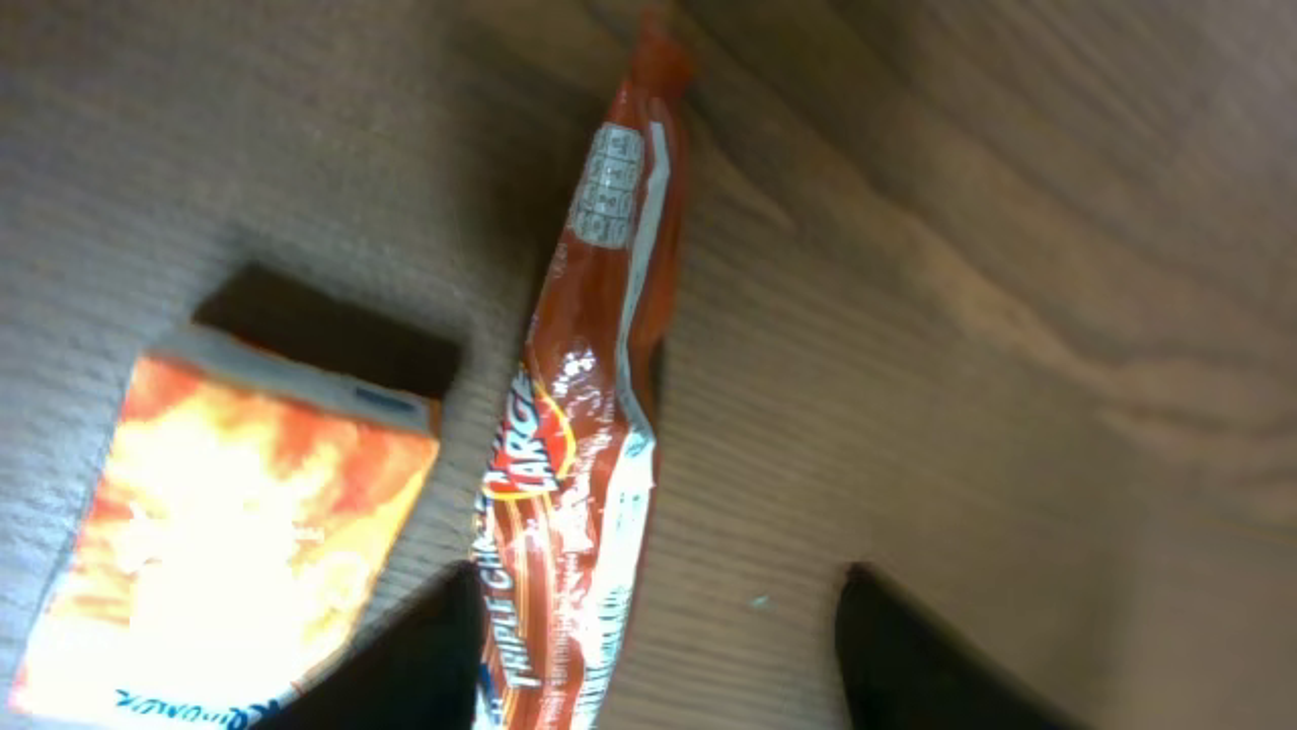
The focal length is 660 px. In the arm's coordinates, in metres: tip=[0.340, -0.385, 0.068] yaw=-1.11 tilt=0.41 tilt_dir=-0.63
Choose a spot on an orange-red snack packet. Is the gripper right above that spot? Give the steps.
Orange-red snack packet: pixel (570, 479)
Where the gripper would land: (586, 501)
Gap right in the image ~ -0.003 m
Gap up in the image ~ 0.004 m
Image right, in the arm's axes = (cos(yaw), sin(yaw)) = (cos(-1.11), sin(-1.11)) = (0.445, -0.896)
Image up, in the arm's axes = (-sin(yaw), cos(yaw)) = (0.896, 0.445)
Move = gap right * image right + gap up * image up = -0.003 * (0.445, -0.896) + 0.004 * (0.896, 0.445) = (0.002, 0.004) m
Target = tip + move = (0.340, -0.385) + (0.002, 0.004) = (0.342, -0.381) m
Distance to move = sqrt(0.002**2 + 0.004**2) = 0.004 m
Lined up (within 0.02 m)? 0.004 < 0.02, so yes
